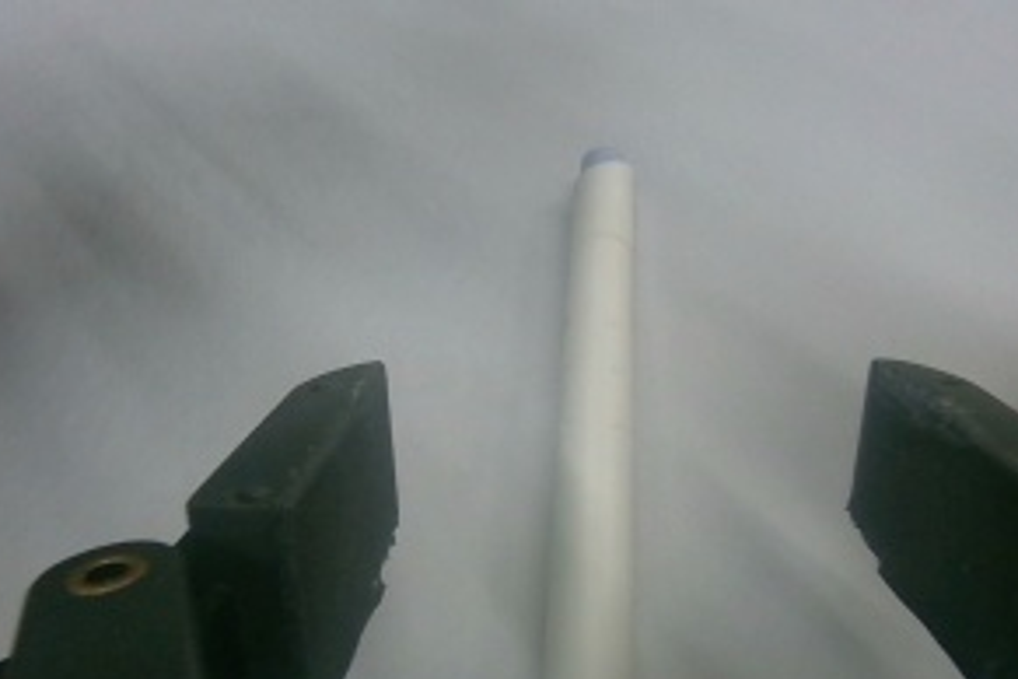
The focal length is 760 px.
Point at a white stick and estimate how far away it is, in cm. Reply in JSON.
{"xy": [592, 652], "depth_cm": 10.9}
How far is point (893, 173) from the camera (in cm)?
16.8
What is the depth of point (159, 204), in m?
0.17
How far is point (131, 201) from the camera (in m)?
0.18
